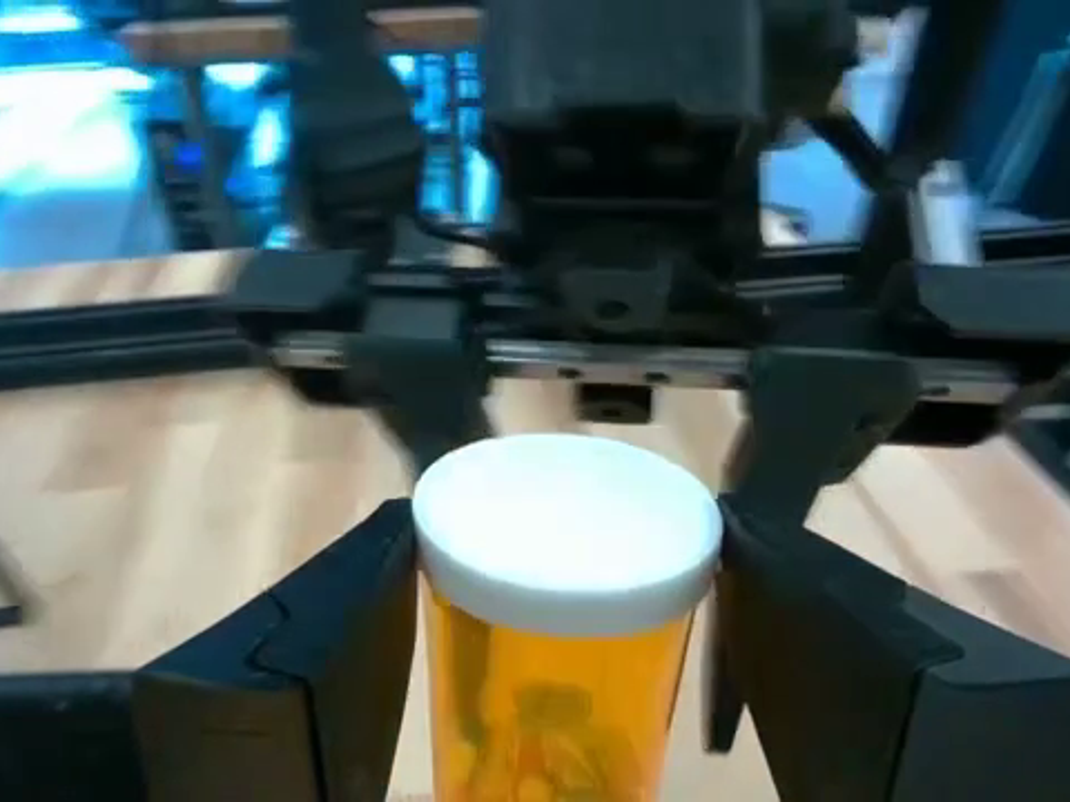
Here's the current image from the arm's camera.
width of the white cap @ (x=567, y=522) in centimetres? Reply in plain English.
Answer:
A grasp on the white cap @ (x=567, y=522) requires a jaw opening of about 4.0 cm.
